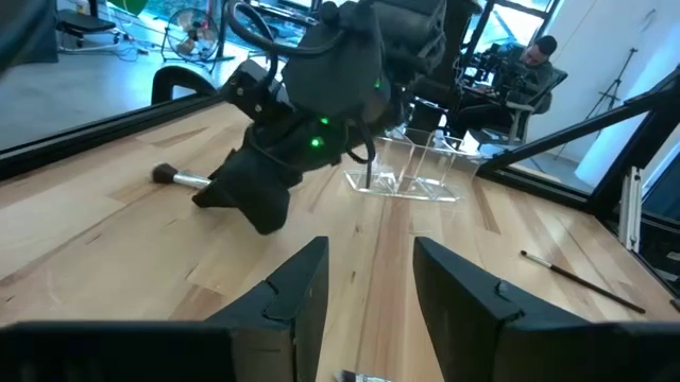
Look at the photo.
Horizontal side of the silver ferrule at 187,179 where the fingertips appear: right
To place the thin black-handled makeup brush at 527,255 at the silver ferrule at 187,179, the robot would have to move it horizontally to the left in the image.
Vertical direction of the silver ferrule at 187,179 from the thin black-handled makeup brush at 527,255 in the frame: up
